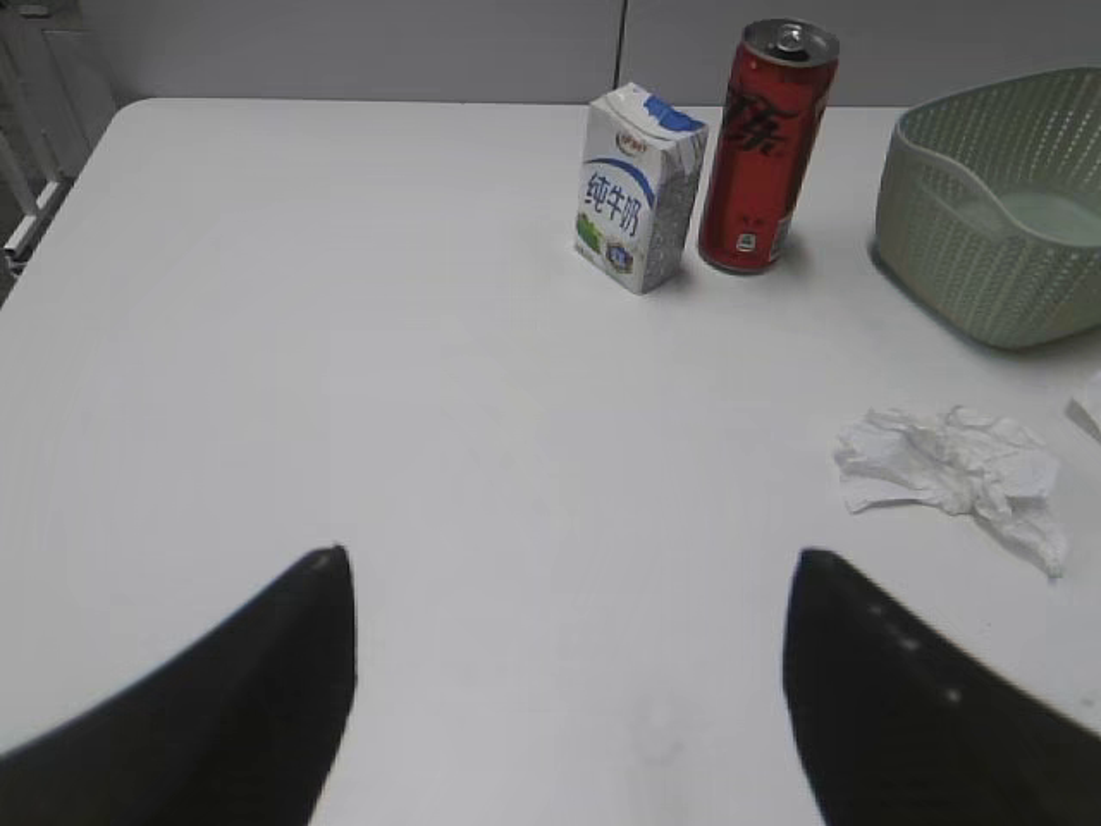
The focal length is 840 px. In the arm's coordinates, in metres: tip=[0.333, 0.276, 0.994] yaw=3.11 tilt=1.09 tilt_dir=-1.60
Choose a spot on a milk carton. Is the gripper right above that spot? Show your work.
Milk carton: at (644, 147)
Spot straight below the gripper: below the picture
Gap right in the picture ≈ 0.043 m
Gap up in the picture ≈ 0.337 m
Picture right, in the arm's axes = (cos(yaw), sin(yaw)) = (cos(3.11), sin(3.11)) = (-1.000, 0.032)
Picture up, in the arm's axes = (-sin(yaw), cos(yaw)) = (-0.032, -1.000)
Move = gap right × picture right + gap up × picture up = 0.043 × (-1.000, 0.032) + 0.337 × (-0.032, -1.000) = (-0.054, -0.336) m
Goal = tip + move = (0.333, 0.276) + (-0.054, -0.336) = (0.279, -0.060) m
Distance to move = √((-0.054)² + (-0.336)²) = 0.340 m
Lined up (within 0.02 m)? 0.340 ≥ 0.02, so no
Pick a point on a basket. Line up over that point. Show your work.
Basket: at (988, 214)
Spot straight below the gripper: below the picture
Gap right in the picture ≈ 0.222 m
Gap up in the picture ≈ 0.308 m
Picture right, in the arm's axes = (cos(yaw), sin(yaw)) = (cos(3.11), sin(3.11)) = (-1.000, 0.032)
Picture up, in the arm's axes = (-sin(yaw), cos(yaw)) = (-0.032, -1.000)
Move = gap right × picture right + gap up × picture up = 0.222 × (-1.000, 0.032) + 0.308 × (-0.032, -1.000) = (-0.232, -0.301) m
Goal = tip + move = (0.333, 0.276) + (-0.232, -0.301) = (0.101, -0.025) m
Distance to move = √((-0.232)² + (-0.301)²) = 0.380 m
Lined up before the move (within 0.02 m)? 0.380 ≥ 0.02, so no
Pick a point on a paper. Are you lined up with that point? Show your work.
Paper: at (960, 460)
Spot straight below the gripper: below the picture
Gap right in the picture ≈ 0.201 m
Gap up in the picture ≈ 0.199 m
Picture right, in the arm's axes = (cos(yaw), sin(yaw)) = (cos(3.11), sin(3.11)) = (-1.000, 0.032)
Picture up, in the arm's axes = (-sin(yaw), cos(yaw)) = (-0.032, -1.000)
Move = gap right × picture right + gap up × picture up = 0.201 × (-1.000, 0.032) + 0.199 × (-0.032, -1.000) = (-0.207, -0.193) m
Goal = tip + move = (0.333, 0.276) + (-0.207, -0.193) = (0.126, 0.083) m
Distance to move = √((-0.207)² + (-0.193)²) = 0.283 m
Lined up (within 0.02 m)? 0.283 ≥ 0.02, so no
